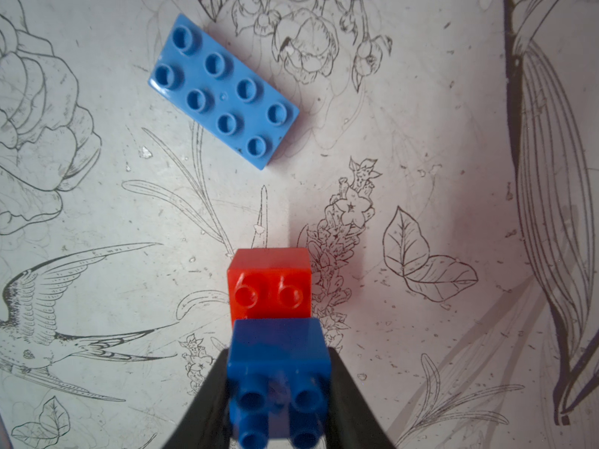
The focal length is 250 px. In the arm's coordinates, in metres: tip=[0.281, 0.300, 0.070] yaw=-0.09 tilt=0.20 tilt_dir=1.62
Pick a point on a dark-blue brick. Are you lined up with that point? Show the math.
Dark-blue brick: at (277, 357)
Where the gripper would land: (278, 364)
Offset right in the image ≈ 0.000 m
Offset up in the image ≈ 0.015 m
Image right, in the arm's axes = (cos(yaw), sin(yaw)) = (cos(-0.09), sin(-0.09)) = (0.996, -0.090)
Image up, in the arm's axes = (-sin(yaw), cos(yaw)) = (0.090, 0.996)
Move = offset right × image right + offset up × image up = 0.000 × (0.996, -0.090) + 0.015 × (0.090, 0.996) = (0.001, 0.015) m
Goal = tip + move = (0.281, 0.300) + (0.001, 0.015) = (0.282, 0.315) m
Length of the move = √(0.001² + 0.015²) = 0.015 m
Lined up (within 0.02 m)? 0.015 < 0.02, so yes
